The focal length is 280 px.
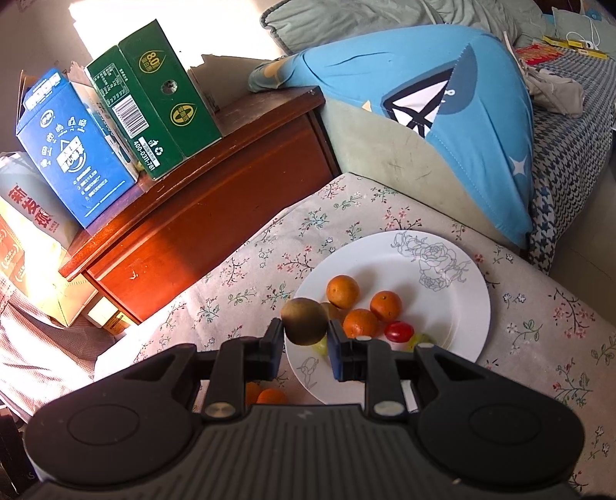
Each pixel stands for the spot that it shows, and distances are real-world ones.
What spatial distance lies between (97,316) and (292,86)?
0.615 m

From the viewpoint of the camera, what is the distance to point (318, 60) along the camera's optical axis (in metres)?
0.328

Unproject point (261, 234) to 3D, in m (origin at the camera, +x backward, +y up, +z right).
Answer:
(-0.457, 0.039, -0.068)

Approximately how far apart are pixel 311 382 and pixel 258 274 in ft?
0.633

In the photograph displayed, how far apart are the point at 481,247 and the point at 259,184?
32.2cm

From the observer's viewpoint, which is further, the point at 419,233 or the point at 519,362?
the point at 419,233

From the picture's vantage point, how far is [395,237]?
1.028 ft

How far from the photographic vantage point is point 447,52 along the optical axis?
0.558ft

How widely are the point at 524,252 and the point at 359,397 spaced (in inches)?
10.50

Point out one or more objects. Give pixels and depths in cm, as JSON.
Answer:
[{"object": "blue-covered cushion", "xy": [442, 115], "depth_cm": 21.9}, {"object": "white plate", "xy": [454, 308], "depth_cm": 23.4}, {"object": "brown kiwi", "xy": [304, 319], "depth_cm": 13.8}]

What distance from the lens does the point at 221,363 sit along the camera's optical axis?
0.260 feet

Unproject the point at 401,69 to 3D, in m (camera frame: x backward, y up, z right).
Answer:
(-0.223, 0.185, 0.096)

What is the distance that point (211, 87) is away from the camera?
622 mm

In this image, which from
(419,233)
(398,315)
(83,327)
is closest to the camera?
(398,315)

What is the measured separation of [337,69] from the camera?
1.002ft

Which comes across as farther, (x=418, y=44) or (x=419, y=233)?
(x=419, y=233)

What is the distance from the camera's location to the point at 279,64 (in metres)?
0.444

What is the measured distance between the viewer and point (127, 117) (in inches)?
11.01
